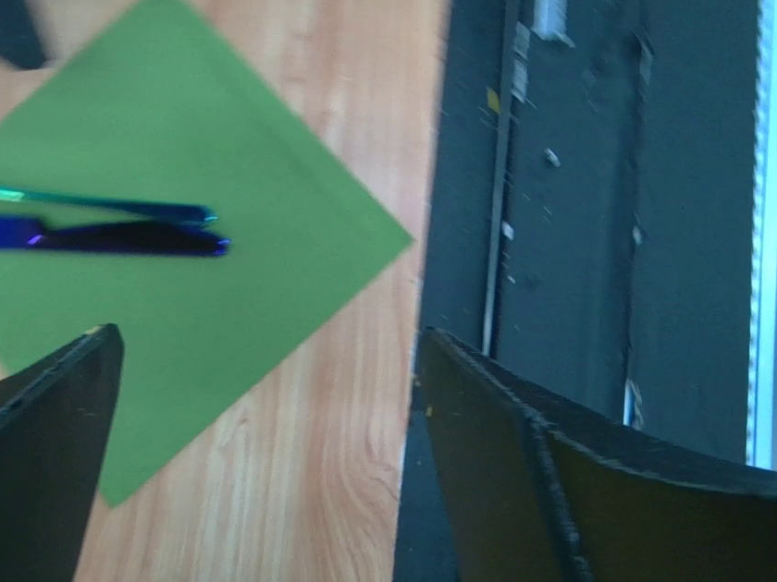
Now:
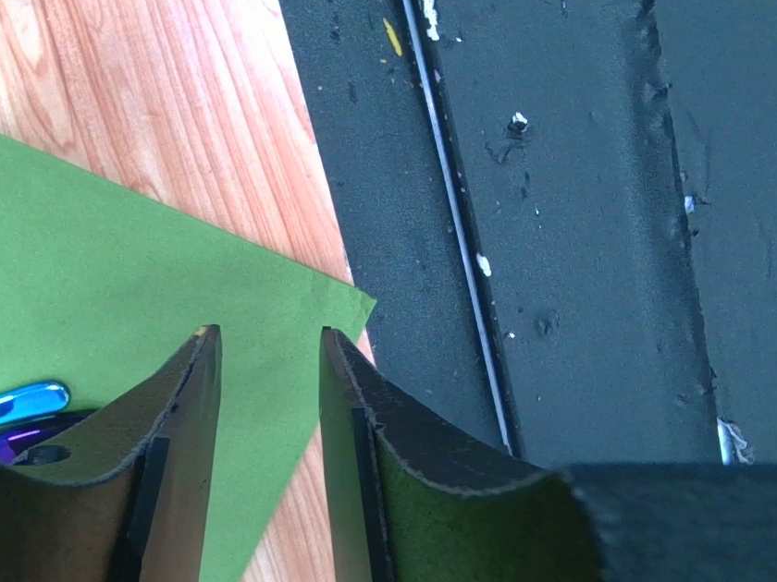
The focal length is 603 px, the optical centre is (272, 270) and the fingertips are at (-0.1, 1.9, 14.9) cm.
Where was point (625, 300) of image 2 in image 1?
[587, 285]
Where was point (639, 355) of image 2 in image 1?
[587, 321]
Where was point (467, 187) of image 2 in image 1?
[511, 182]
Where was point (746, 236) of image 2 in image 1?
[668, 265]
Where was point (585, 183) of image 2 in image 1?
[580, 205]
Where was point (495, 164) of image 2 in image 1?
[531, 177]
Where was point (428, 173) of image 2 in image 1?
[487, 181]
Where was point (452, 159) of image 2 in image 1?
[508, 166]
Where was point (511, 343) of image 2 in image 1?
[510, 285]
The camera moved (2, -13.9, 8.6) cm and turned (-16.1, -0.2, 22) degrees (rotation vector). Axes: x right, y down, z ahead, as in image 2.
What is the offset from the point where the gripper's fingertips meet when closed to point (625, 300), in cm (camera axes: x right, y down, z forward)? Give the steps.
In image 1: (587, 285)
Lens distortion: small
Without the rotation = (587, 285) rotated by (16.1, 0.2, -22) degrees = (557, -14)
Shift in y = -14 - 300 = -314 px
Pixels from centre = -14 - 270 = -284 px
Depth = (focal length * move down - pixels from centre * move ahead) / shift = (603 * (-13.9) - (-284) * 8.6) / (-314) = (-8381.7 - (-2442.4)) / (-314) = -5939.3 / (-314) = 18.9 cm
Right of the camera = (x - centre x) * depth / focal length = (625 - 272) * 18.9 / 603 = 11.1 cm
Down from the camera = (y - centre y) * depth / focal length = (300 - 270) * 18.9 / 603 = 0.9 cm
From the fingertips = (right, down, depth) - fingertips = (11.1, 0.9, 18.9) - (-0.1, 1.9, 14.9) = (11.2, -1.0, 4.0) cm
Would closing now pinch that exact spot? no
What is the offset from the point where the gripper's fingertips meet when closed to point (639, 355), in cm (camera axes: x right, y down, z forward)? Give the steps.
In image 1: (587, 321)
Lens distortion: small
Without the rotation = (587, 321) rotated by (16.1, 0.2, -22) degrees = (567, 24)
Shift in y = 24 - 355 = -331 px
Pixels from centre = 24 - 270 = -246 px
Depth = (focal length * move down - pixels from centre * move ahead) / shift = (603 * (-13.9) - (-246) * 8.6) / (-331) = (-8381.7 - (-2115.6)) / (-331) = -6266.1 / (-331) = 18.9 cm
Right of the camera = (x - centre x) * depth / focal length = (639 - 272) * 18.9 / 603 = 11.5 cm
Down from the camera = (y - centre y) * depth / focal length = (355 - 270) * 18.9 / 603 = 2.7 cm
From the fingertips = (right, down, depth) - fingertips = (11.5, 2.7, 18.9) - (-0.1, 1.9, 14.9) = (11.6, 0.8, 4.0) cm
Would closing now pinch that exact spot? no
